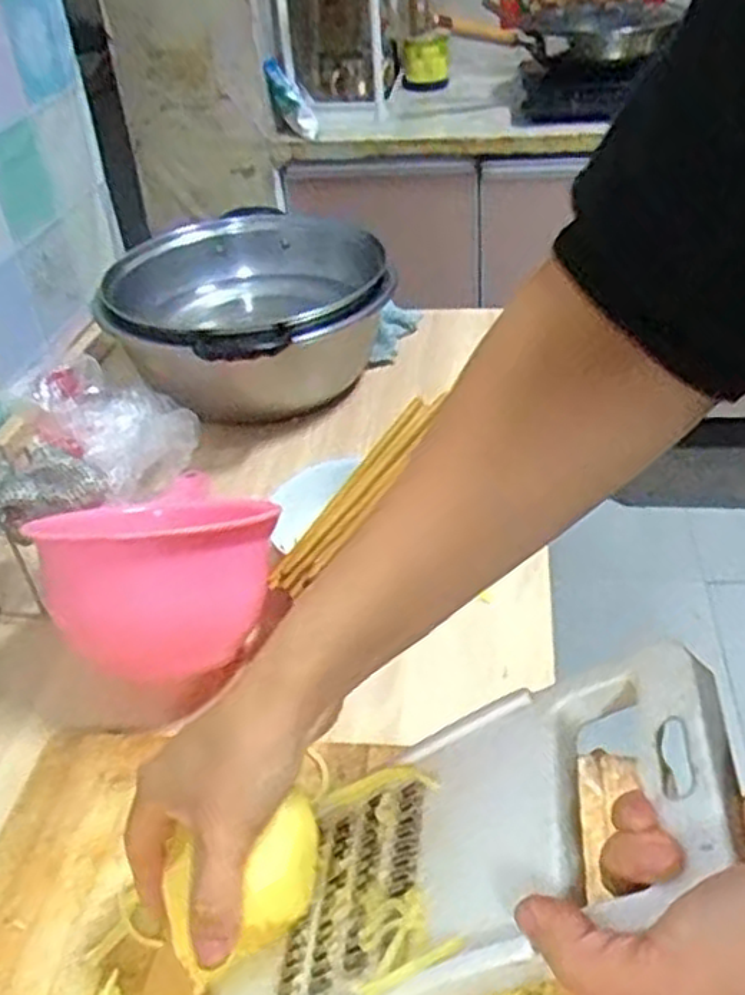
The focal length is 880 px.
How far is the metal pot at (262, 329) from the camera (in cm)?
85.5
